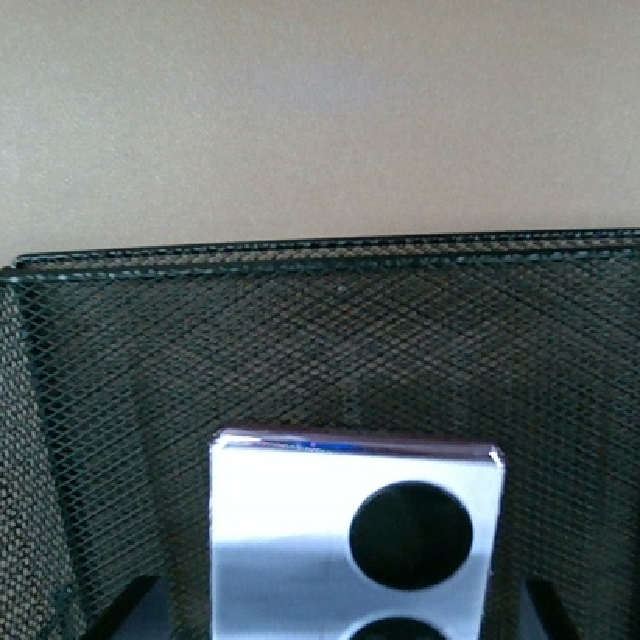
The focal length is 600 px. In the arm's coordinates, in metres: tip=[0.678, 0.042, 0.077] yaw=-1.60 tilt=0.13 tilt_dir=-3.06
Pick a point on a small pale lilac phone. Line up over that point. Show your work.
Small pale lilac phone: at (354, 576)
Going straight down, the gripper lands at: (348, 595)
Error right in the image ≈ 0.002 m
Error up in the image ≈ 0.010 m
Image right, in the arm's axes = (cos(yaw), sin(yaw)) = (cos(-1.60), sin(-1.60)) = (-0.029, -1.000)
Image up, in the arm's axes = (-sin(yaw), cos(yaw)) = (1.000, -0.029)
Move = error right * image right + error up * image up = 0.002 * (-0.029, -1.000) + 0.010 * (1.000, -0.029) = (0.010, -0.002) m
New position = tip + move = (0.678, 0.042) + (0.010, -0.002) = (0.688, 0.040) m
Distance to move = sqrt(0.010^2 + (-0.002)^2) = 0.010 m
Lined up already (within 0.02 m)? 0.010 < 0.02, so yes
